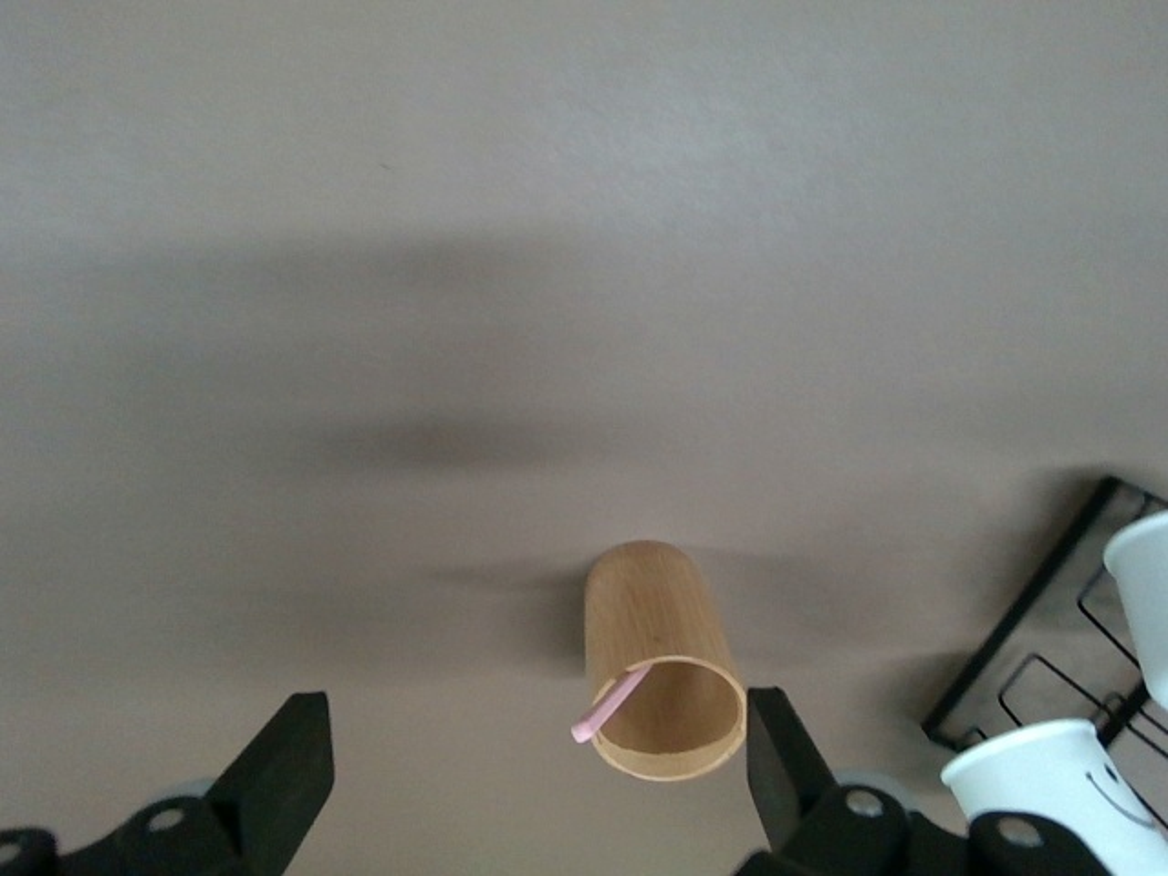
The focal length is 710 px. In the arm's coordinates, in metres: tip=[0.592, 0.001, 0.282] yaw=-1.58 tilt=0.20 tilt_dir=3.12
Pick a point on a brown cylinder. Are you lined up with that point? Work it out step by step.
Brown cylinder: at (650, 612)
Spot straight below the gripper: (566, 398)
Offset right in the image: about 0.046 m
Offset up in the image: about -0.100 m
Image right, in the arm's axes = (cos(yaw), sin(yaw)) = (cos(-1.58), sin(-1.58)) = (-0.009, -1.000)
Image up, in the arm's axes = (-sin(yaw), cos(yaw)) = (1.000, -0.009)
Move = offset right * image right + offset up * image up = 0.046 * (-0.009, -1.000) + (-0.100) * (1.000, -0.009) = (-0.100, -0.045) m
Goal = tip + move = (0.592, 0.001) + (-0.100, -0.045) = (0.492, -0.044) m
Distance to move = sqrt((-0.100)^2 + (-0.045)^2) = 0.110 m
Lined up (within 0.02 m)? 0.110 >= 0.02, so no
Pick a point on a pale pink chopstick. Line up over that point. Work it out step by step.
Pale pink chopstick: at (603, 710)
Spot straight below the gripper: (566, 398)
Offset right in the image: about 0.019 m
Offset up in the image: about -0.127 m
Image right, in the arm's axes = (cos(yaw), sin(yaw)) = (cos(-1.58), sin(-1.58)) = (-0.009, -1.000)
Image up, in the arm's axes = (-sin(yaw), cos(yaw)) = (1.000, -0.009)
Move = offset right * image right + offset up * image up = 0.019 * (-0.009, -1.000) + (-0.127) * (1.000, -0.009) = (-0.127, -0.018) m
Goal = tip + move = (0.592, 0.001) + (-0.127, -0.018) = (0.465, -0.017) m
Distance to move = sqrt((-0.127)^2 + (-0.018)^2) = 0.128 m
Lined up before the move (within 0.02 m)? 0.128 >= 0.02, so no
